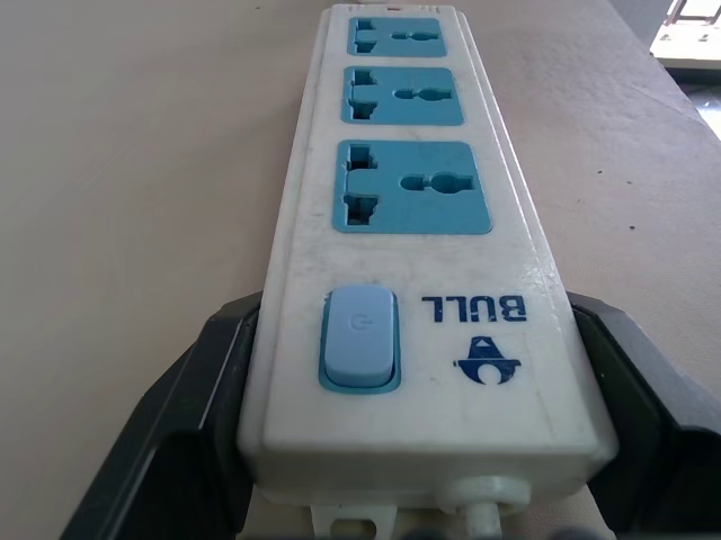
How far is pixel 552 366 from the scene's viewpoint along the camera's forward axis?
71mm

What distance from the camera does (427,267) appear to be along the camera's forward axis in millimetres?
85

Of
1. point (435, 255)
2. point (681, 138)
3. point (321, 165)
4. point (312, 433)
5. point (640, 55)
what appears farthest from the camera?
point (640, 55)

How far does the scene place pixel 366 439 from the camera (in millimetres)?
64

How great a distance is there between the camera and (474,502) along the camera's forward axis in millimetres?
68

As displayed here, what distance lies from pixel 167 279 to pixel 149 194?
0.139ft

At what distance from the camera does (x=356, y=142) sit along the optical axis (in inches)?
4.47

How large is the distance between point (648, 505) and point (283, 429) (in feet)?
0.18

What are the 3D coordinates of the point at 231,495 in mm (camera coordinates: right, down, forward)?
(-19, 33, 65)

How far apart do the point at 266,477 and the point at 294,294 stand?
0.03 meters

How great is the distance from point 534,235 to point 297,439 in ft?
0.20

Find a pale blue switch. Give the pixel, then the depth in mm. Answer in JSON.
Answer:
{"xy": [358, 338], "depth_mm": 72}

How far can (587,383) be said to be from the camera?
0.07m

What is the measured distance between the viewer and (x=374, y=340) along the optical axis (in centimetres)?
7.1

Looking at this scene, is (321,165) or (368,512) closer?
(368,512)

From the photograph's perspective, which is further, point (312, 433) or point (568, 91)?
point (568, 91)

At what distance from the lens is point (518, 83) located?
208 mm

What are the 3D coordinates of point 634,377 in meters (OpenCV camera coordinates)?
(0.040, 0.015, 0.064)
